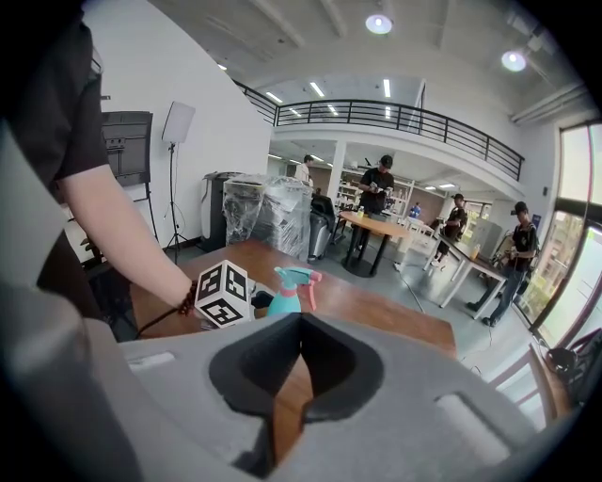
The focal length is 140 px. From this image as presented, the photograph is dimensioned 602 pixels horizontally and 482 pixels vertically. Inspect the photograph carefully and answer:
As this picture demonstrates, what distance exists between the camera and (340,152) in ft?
10.740

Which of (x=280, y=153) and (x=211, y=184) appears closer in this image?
(x=211, y=184)

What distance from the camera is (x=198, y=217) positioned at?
167.0 centimetres

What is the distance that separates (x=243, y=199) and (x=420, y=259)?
3619 millimetres

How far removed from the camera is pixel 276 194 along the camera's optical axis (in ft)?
2.768

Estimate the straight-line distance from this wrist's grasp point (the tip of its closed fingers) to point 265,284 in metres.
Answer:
0.372

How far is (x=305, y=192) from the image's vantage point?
1076mm

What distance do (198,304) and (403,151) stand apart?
13.301 feet

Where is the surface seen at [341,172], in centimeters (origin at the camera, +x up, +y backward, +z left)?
(182.9, -348.8, -103.8)

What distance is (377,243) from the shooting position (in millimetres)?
3073

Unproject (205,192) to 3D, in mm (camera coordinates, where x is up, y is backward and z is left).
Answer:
(565, -1403, 1116)

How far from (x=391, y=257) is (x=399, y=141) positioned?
2.650 m

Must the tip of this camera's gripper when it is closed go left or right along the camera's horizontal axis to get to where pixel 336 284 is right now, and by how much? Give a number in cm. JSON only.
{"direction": "right", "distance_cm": 13.2}

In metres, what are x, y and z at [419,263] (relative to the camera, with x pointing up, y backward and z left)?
(-0.453, -2.495, -2.478)

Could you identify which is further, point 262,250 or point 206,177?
point 206,177

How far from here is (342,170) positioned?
353.0 cm

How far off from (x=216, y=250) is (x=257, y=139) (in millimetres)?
2436

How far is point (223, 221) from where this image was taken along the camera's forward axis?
1407 millimetres

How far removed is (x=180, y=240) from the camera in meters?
1.522

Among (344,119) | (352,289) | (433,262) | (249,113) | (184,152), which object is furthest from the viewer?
(344,119)

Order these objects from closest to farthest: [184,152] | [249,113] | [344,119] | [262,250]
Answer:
[262,250] < [184,152] < [249,113] < [344,119]

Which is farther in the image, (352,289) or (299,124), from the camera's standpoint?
(299,124)

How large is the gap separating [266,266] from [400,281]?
82.64 inches

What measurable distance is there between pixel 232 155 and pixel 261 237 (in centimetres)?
170.4

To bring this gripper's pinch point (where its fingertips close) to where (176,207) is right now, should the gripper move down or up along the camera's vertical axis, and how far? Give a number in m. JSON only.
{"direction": "up", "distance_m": 0.465}

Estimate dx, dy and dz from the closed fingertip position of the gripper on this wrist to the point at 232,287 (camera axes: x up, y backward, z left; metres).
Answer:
(-0.018, -0.096, 0.102)

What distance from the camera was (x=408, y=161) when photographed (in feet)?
10.373
